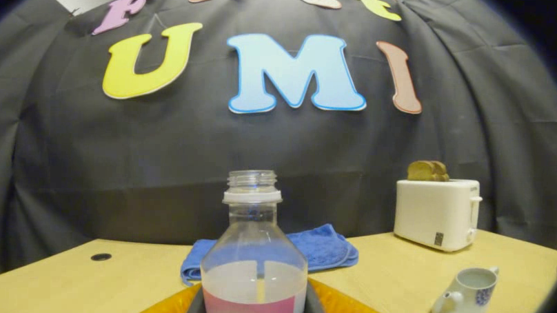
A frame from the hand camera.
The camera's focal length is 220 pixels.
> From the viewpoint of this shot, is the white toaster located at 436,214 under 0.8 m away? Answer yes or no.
yes
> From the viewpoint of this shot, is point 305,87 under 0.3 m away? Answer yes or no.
no
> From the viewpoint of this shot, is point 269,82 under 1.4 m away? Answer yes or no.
yes
